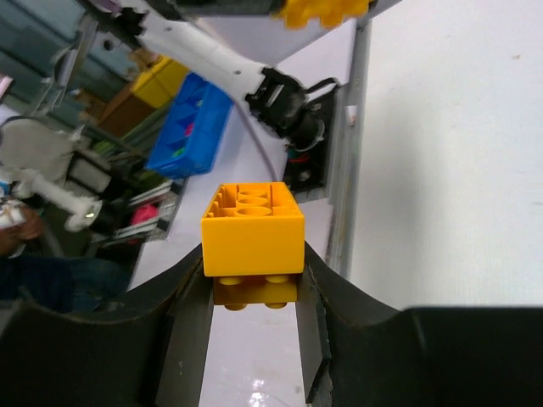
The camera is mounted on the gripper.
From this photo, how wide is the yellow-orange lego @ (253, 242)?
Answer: 3.1 cm
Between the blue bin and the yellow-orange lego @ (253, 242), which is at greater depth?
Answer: The blue bin
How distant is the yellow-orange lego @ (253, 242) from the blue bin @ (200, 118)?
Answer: 79.2 cm
